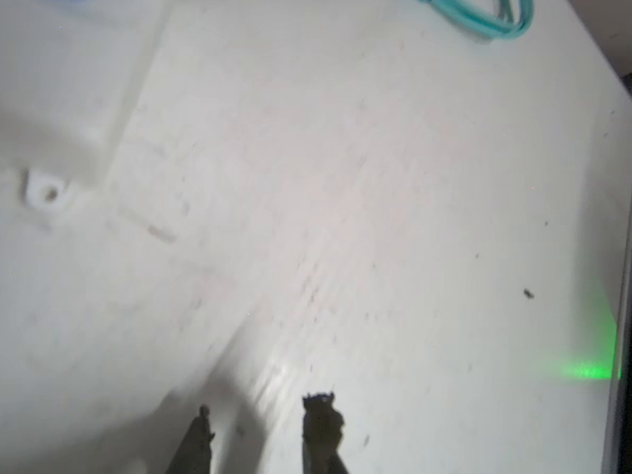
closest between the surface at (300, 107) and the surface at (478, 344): the surface at (300, 107)
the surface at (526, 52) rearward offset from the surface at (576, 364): 0.052 metres
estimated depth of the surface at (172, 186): 0.099 metres
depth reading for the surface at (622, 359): 0.237 metres
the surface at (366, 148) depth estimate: 0.151 metres
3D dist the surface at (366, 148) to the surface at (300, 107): 0.033 metres
